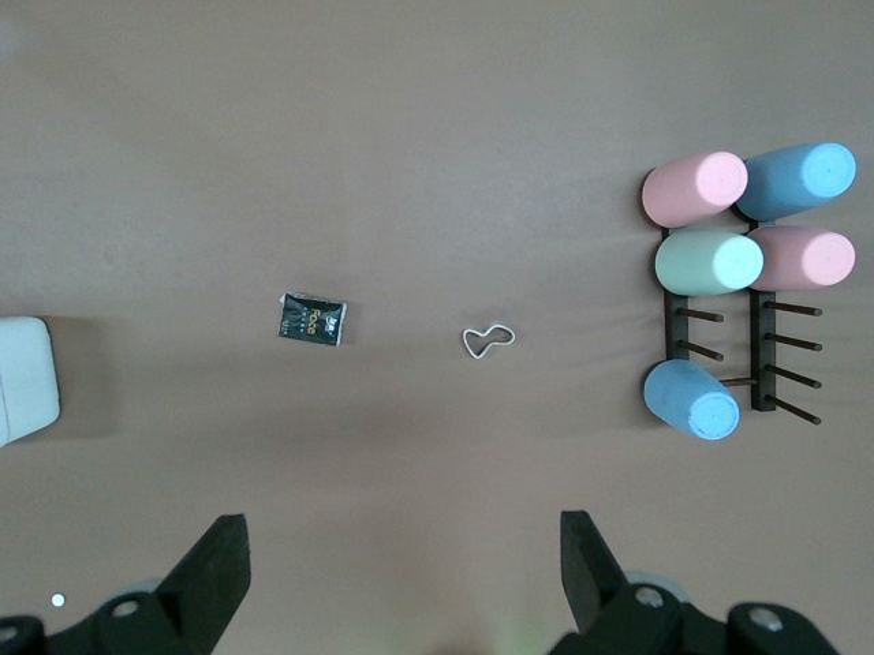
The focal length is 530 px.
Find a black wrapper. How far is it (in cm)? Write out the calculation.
Pixel: (312, 321)
Edge pixels: (282, 314), (342, 325)
Apparent span = sqrt((342 - 282)^2 + (325 - 314)^2) = 61 px
Real span ≈ 7.6 cm
Distance = focal length * real span / apparent span = 530 * 7.6 / 61 = 66.0 cm
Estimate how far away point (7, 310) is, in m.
0.66
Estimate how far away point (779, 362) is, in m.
0.66
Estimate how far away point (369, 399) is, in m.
0.67
